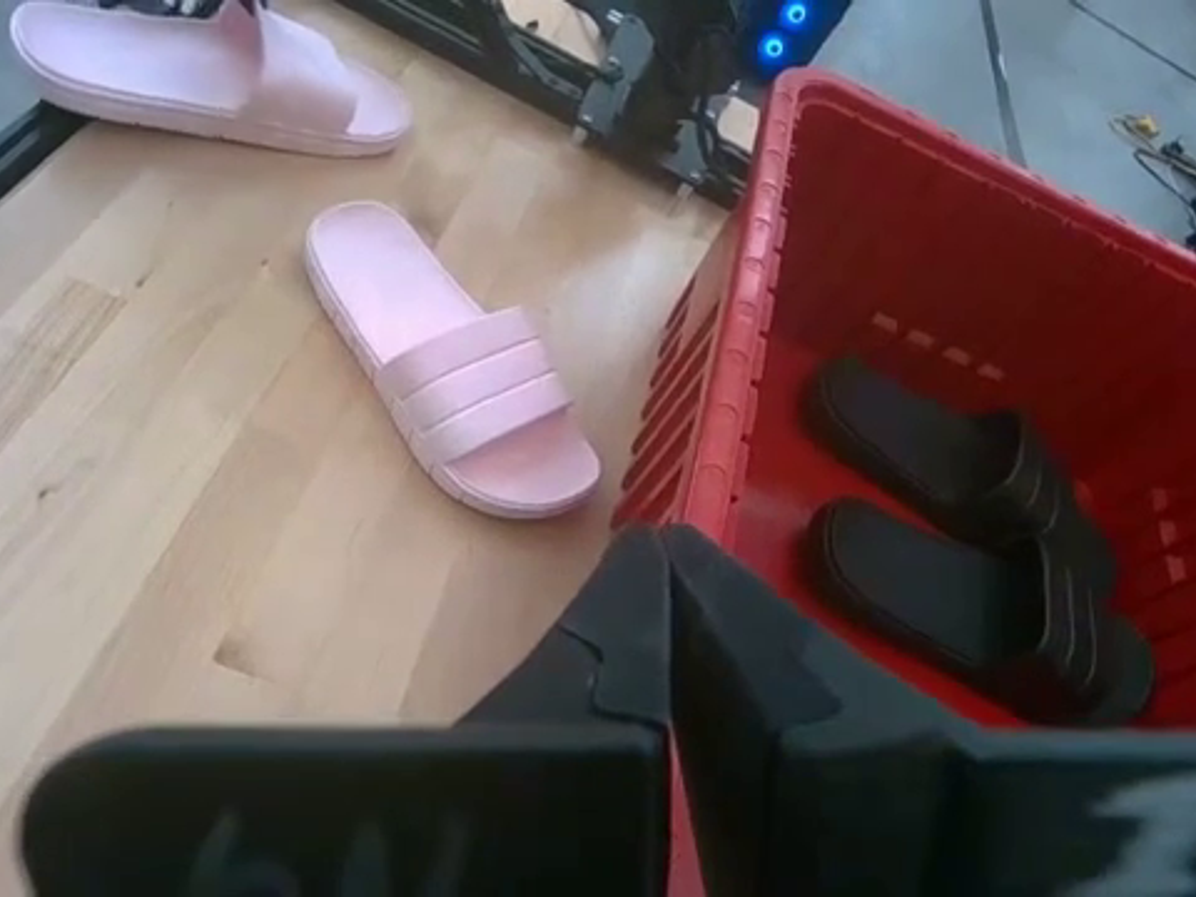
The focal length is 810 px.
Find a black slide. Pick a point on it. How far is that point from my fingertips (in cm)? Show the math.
Where the fingertips would meet: at (654, 585), depth ≈ 10.9 cm
Black slide: at (995, 614), depth ≈ 54.1 cm
Ahead = object depth - fingertip depth = 54.1 - 10.9 = 43.2 cm
Right of the fingertips ≈ 27.1 cm
Down from the fingertips ≈ 9.4 cm
Distance = √(ahead² + right² + down²) = √(43.2² + 27.1² + 9.4²) = 51.9 cm
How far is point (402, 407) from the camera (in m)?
0.480
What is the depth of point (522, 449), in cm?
48.7
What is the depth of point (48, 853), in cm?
3.5
